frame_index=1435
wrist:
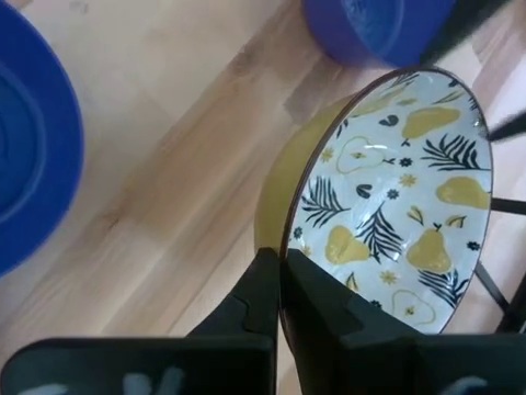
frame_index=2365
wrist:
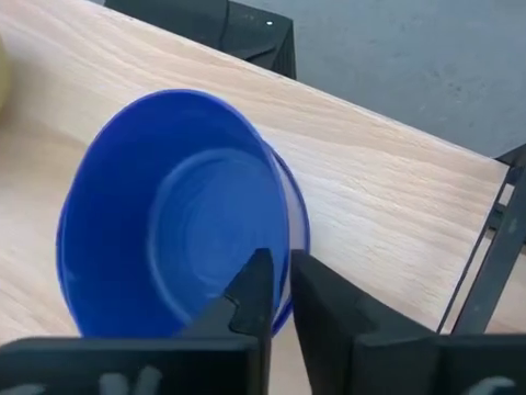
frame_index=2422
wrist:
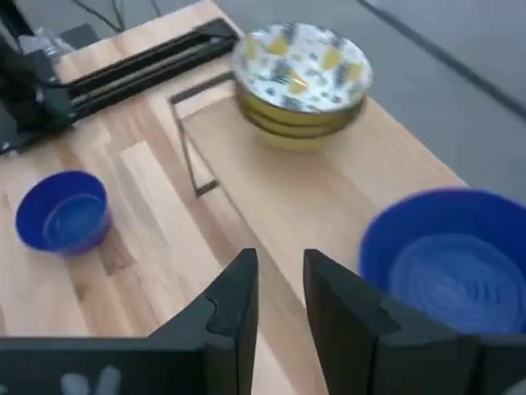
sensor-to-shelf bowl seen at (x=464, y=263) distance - 27.4 centimeters
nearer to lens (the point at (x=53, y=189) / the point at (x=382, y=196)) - the point at (x=382, y=196)
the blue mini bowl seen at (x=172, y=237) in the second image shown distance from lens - 15.5 centimeters
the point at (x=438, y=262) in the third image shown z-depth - 28.1 centimeters
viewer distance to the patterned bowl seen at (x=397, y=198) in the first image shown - 17.0 centimeters
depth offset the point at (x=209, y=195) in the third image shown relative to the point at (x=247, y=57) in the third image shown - 17.4 centimeters
